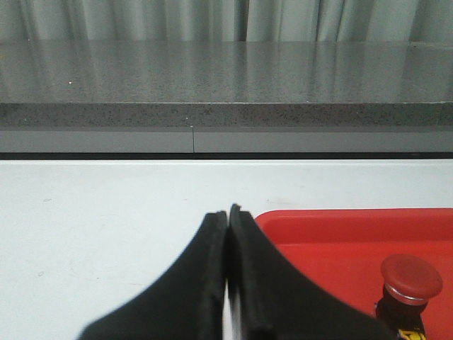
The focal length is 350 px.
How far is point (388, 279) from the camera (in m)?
0.239
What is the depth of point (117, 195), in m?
0.470
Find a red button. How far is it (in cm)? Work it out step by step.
Position in the image: (413, 280)
Opposite edges: (411, 255), (411, 304)
Size in pixels = 304 - 255 = 49 px
Physical size ~ 3.6 cm
Distance from the camera = focal length * physical size / size in pixels = 350 * 3.6 / 49 = 25.7 cm
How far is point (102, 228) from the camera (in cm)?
40.8
